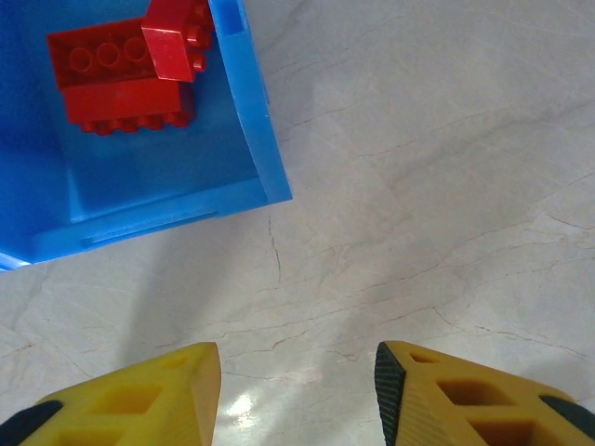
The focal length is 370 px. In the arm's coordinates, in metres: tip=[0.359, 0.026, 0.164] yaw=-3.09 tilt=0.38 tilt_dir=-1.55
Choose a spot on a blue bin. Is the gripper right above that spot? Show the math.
Blue bin: pixel (79, 192)
Where the gripper would land: (295, 259)
Gap right in the picture ≈ -0.140 m
Gap up in the picture ≈ 0.046 m
Picture right, in the arm's axes = (cos(yaw), sin(yaw)) = (cos(-3.09), sin(-3.09)) = (-0.999, -0.052)
Picture up, in the arm's axes = (-sin(yaw), cos(yaw)) = (0.052, -0.999)
Move = gap right · picture right + gap up · picture up = -0.140 · (-0.999, -0.052) + 0.046 · (0.052, -0.999) = (0.142, -0.039) m
Target = tip + move = (0.359, 0.026) + (0.142, -0.039) = (0.501, -0.013) m
Distance to move = √(0.142² + (-0.039)²) = 0.147 m
Lined up (within 0.02 m)? 0.147 ≥ 0.02, so no
